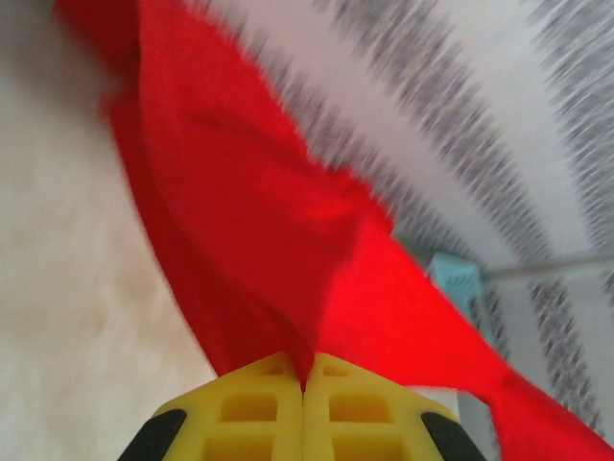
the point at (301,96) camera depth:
0.40 m
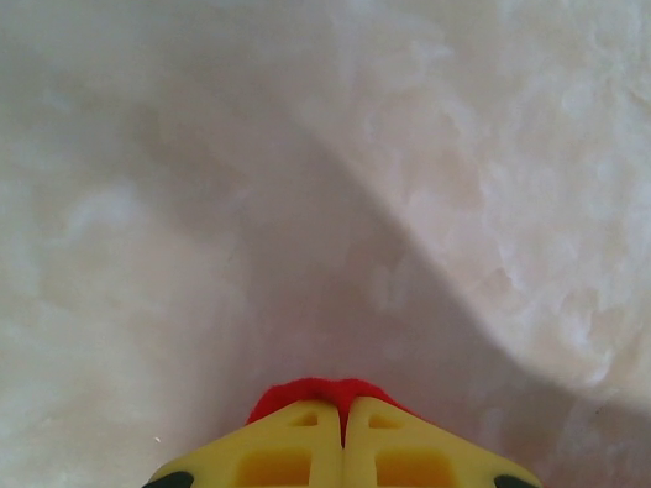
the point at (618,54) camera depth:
0.18 m
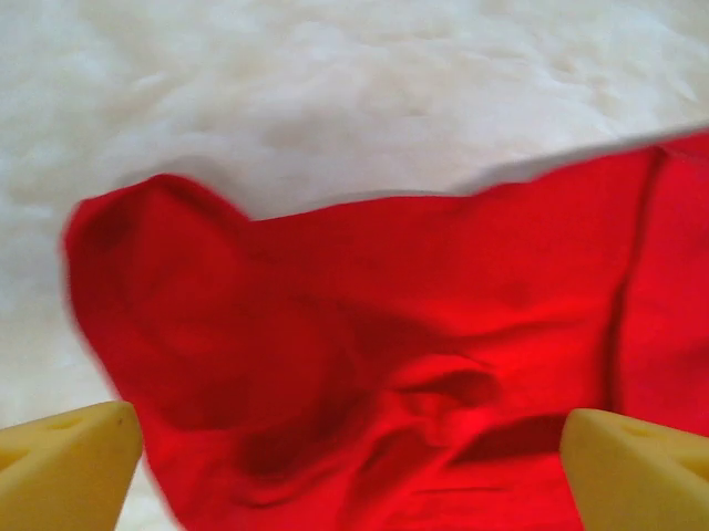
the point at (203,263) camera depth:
0.20 m
